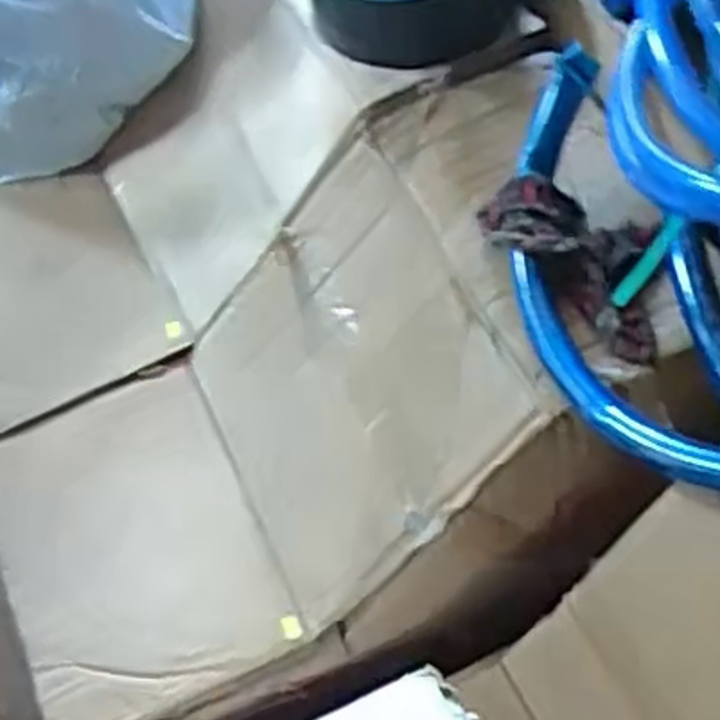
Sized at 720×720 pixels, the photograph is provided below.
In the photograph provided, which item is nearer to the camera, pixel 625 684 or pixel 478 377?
pixel 625 684

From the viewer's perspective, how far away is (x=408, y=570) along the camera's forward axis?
3.316 feet

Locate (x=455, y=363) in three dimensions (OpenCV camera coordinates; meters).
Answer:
(0.089, 0.003, 0.983)

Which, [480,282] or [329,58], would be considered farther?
[329,58]

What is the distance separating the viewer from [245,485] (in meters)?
1.119

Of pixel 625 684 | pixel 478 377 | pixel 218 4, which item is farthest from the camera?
pixel 218 4

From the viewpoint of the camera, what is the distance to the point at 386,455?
102.9 centimetres

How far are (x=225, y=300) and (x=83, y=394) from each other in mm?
193

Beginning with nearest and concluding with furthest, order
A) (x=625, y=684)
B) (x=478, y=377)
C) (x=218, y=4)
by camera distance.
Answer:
(x=625, y=684) < (x=478, y=377) < (x=218, y=4)

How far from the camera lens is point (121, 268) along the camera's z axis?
4.222 ft

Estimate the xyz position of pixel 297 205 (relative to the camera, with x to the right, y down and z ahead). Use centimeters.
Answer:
(-6.7, -16.5, 113.7)

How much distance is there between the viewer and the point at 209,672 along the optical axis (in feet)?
3.339

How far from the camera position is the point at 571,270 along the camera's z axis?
0.900 metres

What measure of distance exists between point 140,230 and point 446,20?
462mm

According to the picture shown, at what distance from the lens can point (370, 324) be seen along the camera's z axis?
1.060 metres

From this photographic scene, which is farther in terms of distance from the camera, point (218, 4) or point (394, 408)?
point (218, 4)

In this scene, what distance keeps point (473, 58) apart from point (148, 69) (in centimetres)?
41.8

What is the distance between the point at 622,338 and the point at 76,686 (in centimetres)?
60.6

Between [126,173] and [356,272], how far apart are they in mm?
429

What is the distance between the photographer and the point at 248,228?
1205 millimetres

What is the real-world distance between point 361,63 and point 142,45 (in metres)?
0.305

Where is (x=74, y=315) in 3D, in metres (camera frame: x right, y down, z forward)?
(-0.336, -0.053, 1.266)

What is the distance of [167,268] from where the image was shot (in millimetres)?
1256
